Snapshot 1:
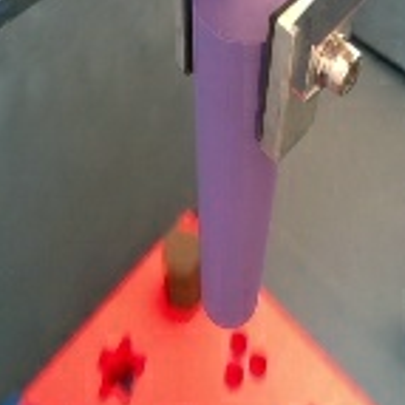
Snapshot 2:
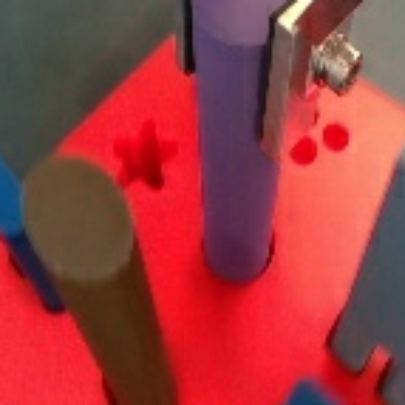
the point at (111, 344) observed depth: 0.13 meters.
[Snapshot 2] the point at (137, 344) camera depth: 0.13 meters.
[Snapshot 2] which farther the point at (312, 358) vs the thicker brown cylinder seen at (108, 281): The point at (312, 358).
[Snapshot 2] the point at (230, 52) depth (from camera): 0.12 meters.
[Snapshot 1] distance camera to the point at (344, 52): 0.11 meters.
